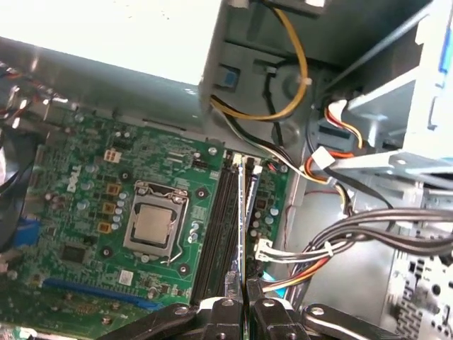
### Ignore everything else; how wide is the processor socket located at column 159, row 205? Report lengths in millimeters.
49

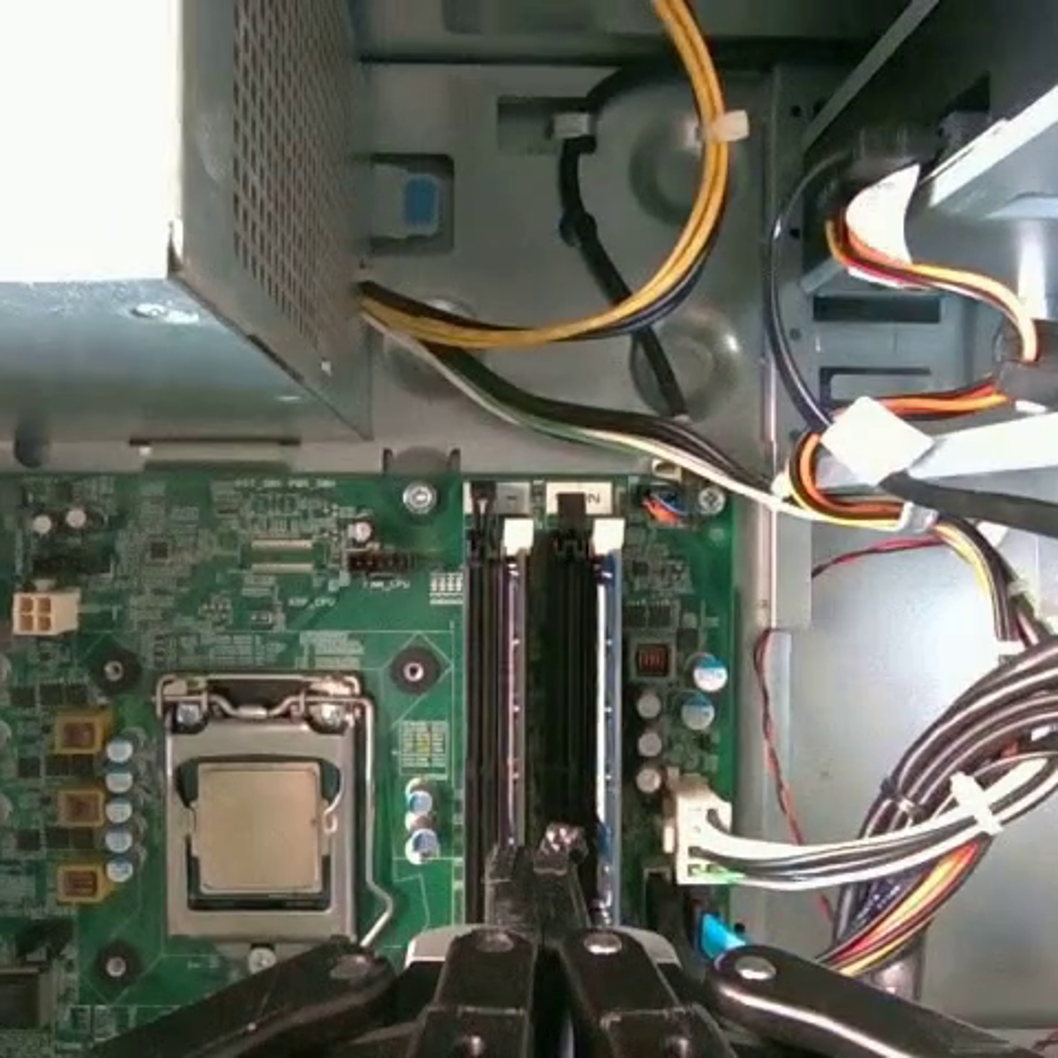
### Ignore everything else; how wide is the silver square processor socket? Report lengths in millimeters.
32

